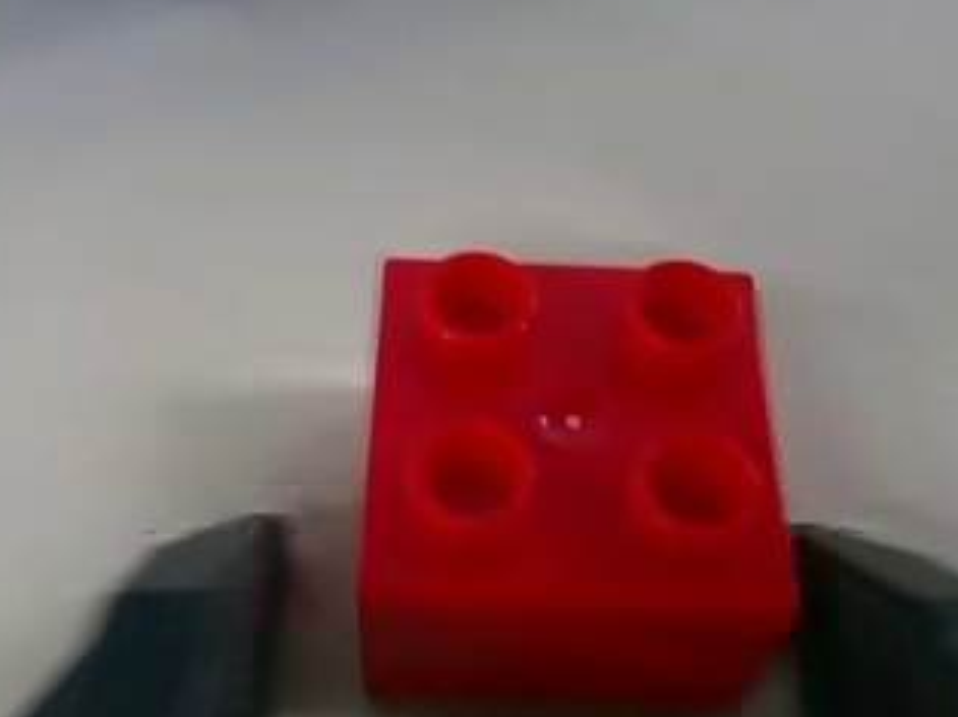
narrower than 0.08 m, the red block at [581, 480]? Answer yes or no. yes
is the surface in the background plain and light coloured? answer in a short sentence yes, it's a plain, light grey or whitish surface.
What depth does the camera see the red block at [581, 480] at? approximately 0.087 m
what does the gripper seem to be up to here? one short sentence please it looks like it's lining up to grab a red toy brick.
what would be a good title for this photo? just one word brick
